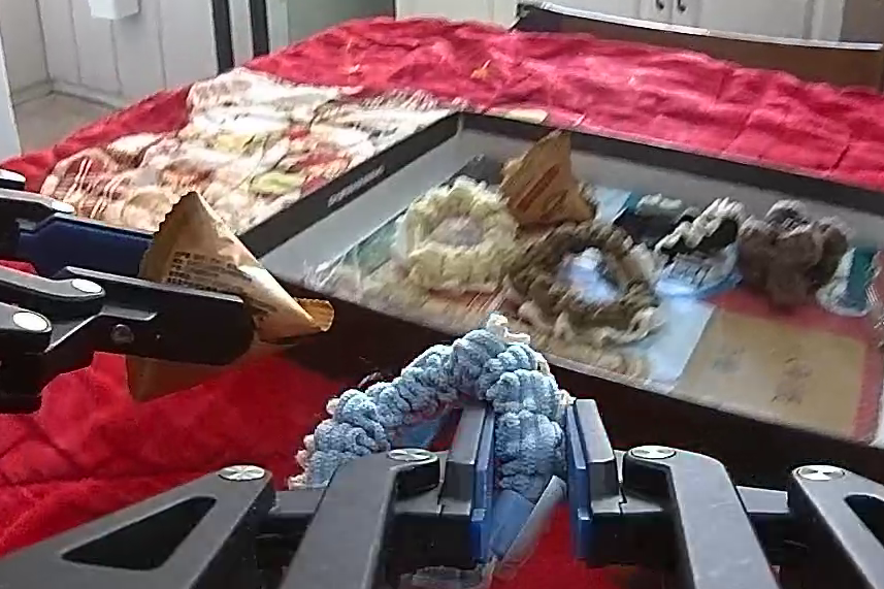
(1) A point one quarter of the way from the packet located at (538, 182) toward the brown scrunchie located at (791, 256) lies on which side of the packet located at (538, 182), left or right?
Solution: right
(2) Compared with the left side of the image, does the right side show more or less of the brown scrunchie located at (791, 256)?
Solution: more
